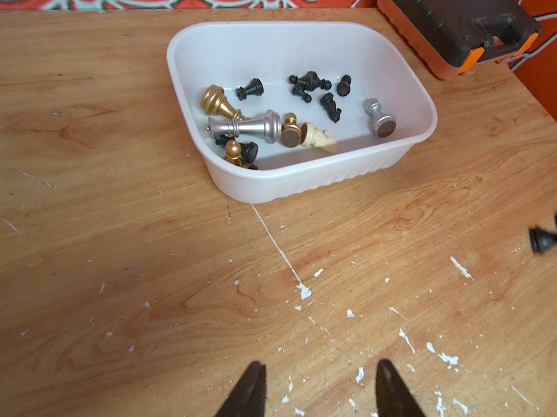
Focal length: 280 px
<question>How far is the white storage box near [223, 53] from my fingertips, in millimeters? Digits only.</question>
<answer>288</answer>
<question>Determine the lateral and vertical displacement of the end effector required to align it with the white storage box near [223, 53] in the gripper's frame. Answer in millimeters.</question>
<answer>left by 96, up by 101</answer>
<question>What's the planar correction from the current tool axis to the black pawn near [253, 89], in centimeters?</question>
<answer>left by 7.3, up by 7.0</answer>
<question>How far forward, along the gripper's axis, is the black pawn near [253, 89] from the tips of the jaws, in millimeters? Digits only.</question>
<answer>270</answer>
